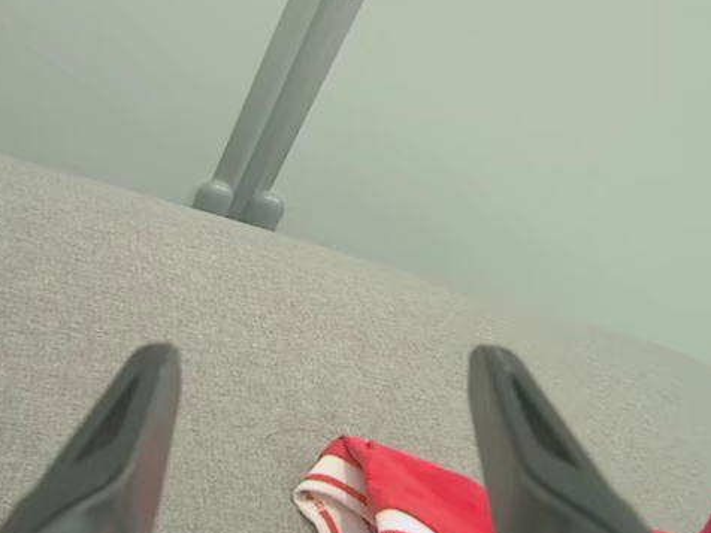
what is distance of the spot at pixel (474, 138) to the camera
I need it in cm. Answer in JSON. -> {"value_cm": 84.1}
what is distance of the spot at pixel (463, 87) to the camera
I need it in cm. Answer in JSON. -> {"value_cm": 80.1}
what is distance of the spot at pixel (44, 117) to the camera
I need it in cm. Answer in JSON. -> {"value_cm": 65.5}
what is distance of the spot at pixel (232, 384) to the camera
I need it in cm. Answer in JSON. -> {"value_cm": 29.9}
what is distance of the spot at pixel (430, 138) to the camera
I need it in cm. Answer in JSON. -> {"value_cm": 82.2}
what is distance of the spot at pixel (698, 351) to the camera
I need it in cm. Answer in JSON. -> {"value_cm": 121.9}
